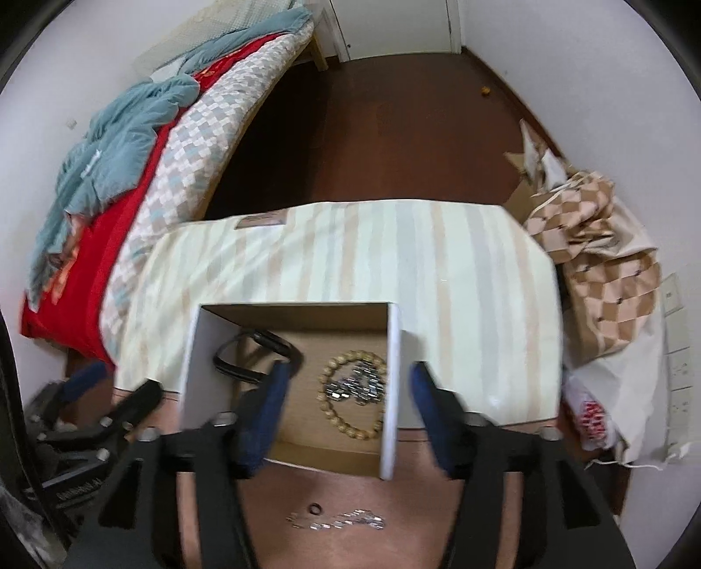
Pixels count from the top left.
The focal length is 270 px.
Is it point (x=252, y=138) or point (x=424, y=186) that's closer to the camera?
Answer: Point (x=424, y=186).
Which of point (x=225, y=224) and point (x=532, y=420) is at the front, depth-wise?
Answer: Point (x=532, y=420).
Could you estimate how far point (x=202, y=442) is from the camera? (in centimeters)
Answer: 6.7 cm.
